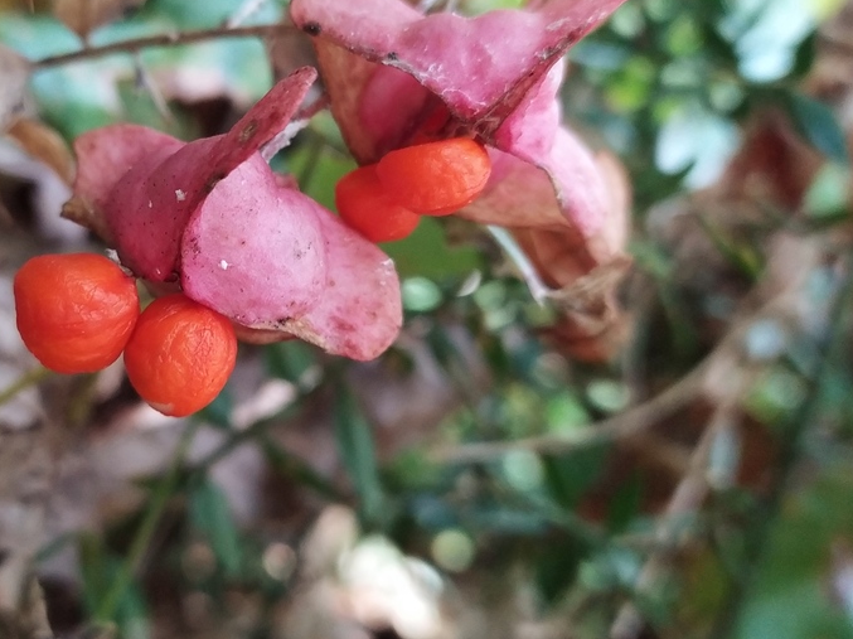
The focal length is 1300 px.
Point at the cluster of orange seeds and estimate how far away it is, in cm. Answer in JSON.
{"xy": [117, 328], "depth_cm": 6.8}
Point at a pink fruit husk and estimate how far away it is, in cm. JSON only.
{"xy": [474, 93], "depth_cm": 6.9}
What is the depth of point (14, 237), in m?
0.132
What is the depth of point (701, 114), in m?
0.134
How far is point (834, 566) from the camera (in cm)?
13.2
